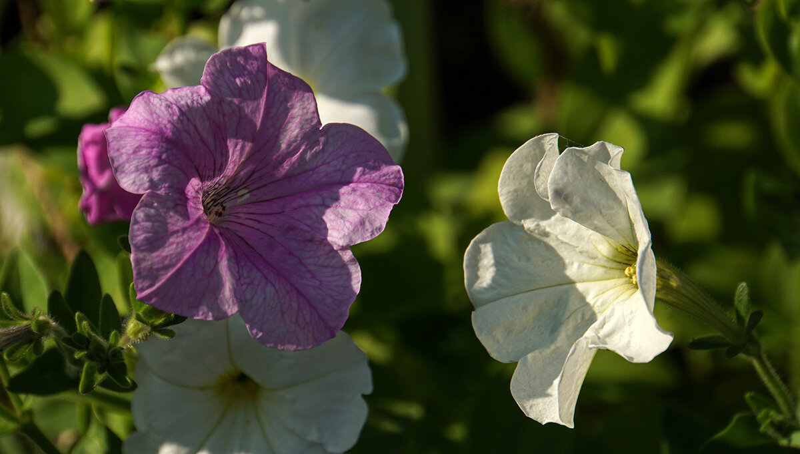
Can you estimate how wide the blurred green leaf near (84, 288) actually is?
0.9 centimeters.
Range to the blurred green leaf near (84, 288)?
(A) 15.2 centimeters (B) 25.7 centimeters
B
